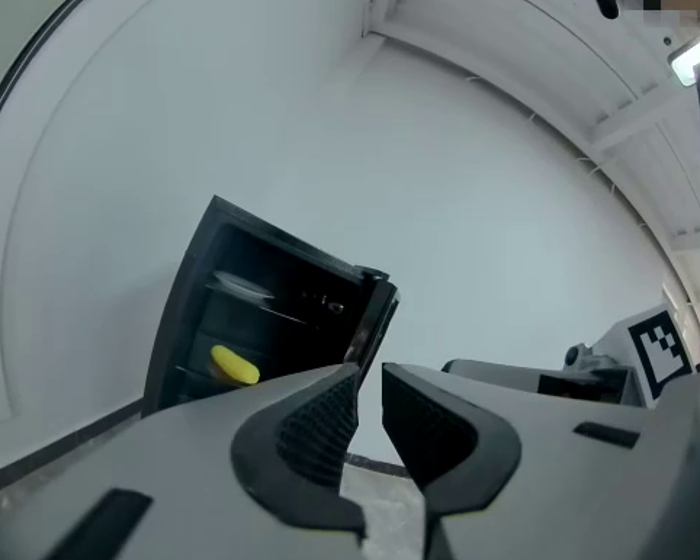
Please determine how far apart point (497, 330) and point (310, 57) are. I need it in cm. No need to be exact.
Looks like 185cm.

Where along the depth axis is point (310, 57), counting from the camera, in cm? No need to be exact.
Its depth is about 79cm.

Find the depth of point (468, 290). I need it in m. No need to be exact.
Close to 1.13m.

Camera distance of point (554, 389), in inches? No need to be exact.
Looks like 4in.

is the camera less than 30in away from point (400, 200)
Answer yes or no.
no

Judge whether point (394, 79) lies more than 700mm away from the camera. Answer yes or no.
yes

